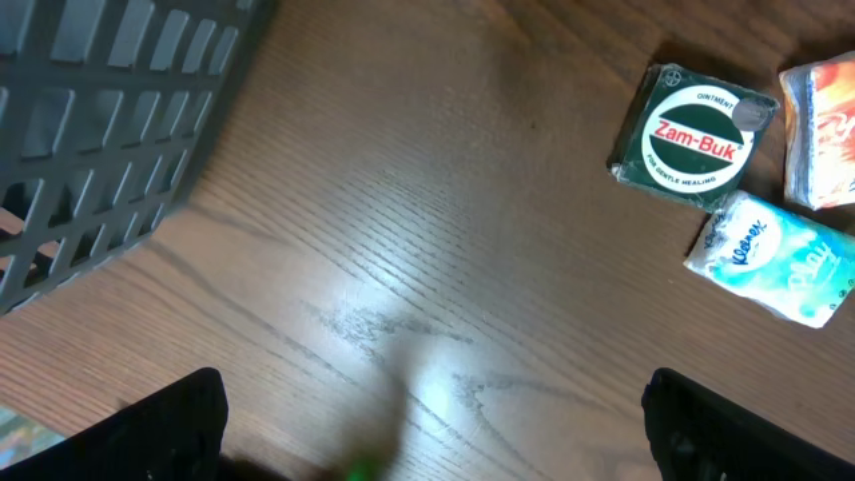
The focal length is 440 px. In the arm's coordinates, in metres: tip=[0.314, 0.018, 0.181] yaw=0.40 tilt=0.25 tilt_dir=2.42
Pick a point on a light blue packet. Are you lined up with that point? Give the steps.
Light blue packet: at (772, 255)
Where the gripper would land: (461, 224)
Error right in the image ≈ 0.171 m
Error up in the image ≈ -0.004 m
Image right, in the arm's axes = (cos(yaw), sin(yaw)) = (cos(0.40), sin(0.40)) = (0.921, 0.389)
Image up, in the arm's axes = (-sin(yaw), cos(yaw)) = (-0.389, 0.921)
Move = error right × image right + error up × image up = 0.171 × (0.921, 0.389) + (-0.004) × (-0.389, 0.921) = (0.159, 0.063) m
Goal = tip + move = (0.314, 0.018) + (0.159, 0.063) = (0.473, 0.081) m
Distance to move = √(0.159² + 0.063²) = 0.171 m
Lined up (within 0.02 m)? 0.171 ≥ 0.02, so no
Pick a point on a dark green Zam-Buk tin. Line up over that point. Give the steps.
Dark green Zam-Buk tin: at (699, 119)
Where the gripper would land: (461, 224)
Error right in the image ≈ 0.125 m
Error up in the image ≈ 0.067 m
Image right, in the arm's axes = (cos(yaw), sin(yaw)) = (cos(0.40), sin(0.40)) = (0.921, 0.389)
Image up, in the arm's axes = (-sin(yaw), cos(yaw)) = (-0.389, 0.921)
Move = error right × image right + error up × image up = 0.125 × (0.921, 0.389) + 0.067 × (-0.389, 0.921) = (0.089, 0.110) m
Goal = tip + move = (0.314, 0.018) + (0.089, 0.110) = (0.403, 0.128) m
Distance to move = √(0.089² + 0.110²) = 0.141 m
Lined up before the move (within 0.02 m)? 0.141 ≥ 0.02, so no
